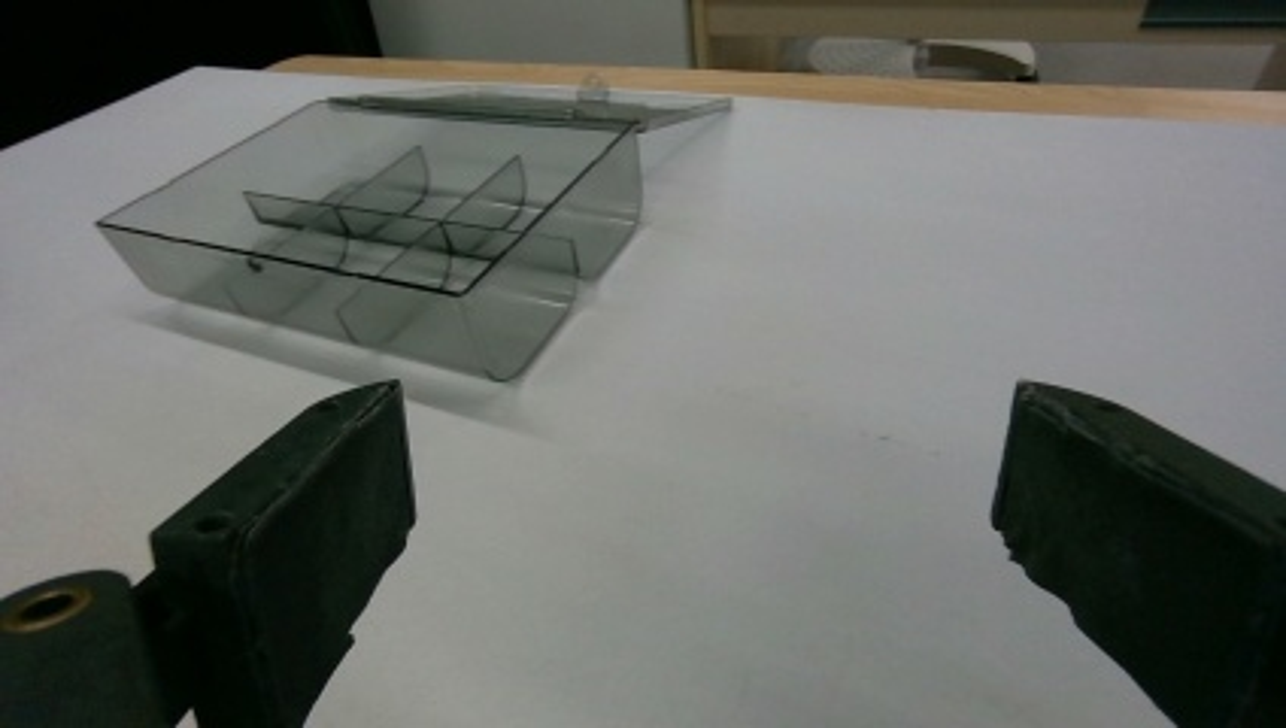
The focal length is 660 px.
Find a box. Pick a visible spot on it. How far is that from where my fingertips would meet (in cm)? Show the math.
Where the fingertips would meet: pixel (694, 402), depth ≈ 11.2 cm
Box: pixel (377, 241), depth ≈ 29.8 cm
Forward = object depth − fingertip depth = 29.8 − 11.2 = 18.6 cm
Right of the fingertips ≈ -12.9 cm
Down from the fingertips ≈ -6.2 cm
Straight-line distance = √(forward² + right² + down²) = √(18.6² + (-12.9)² + (-6.2)²) = 23.5 cm
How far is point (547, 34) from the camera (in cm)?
146.9
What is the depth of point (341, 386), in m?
0.237
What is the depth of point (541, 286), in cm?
23.1
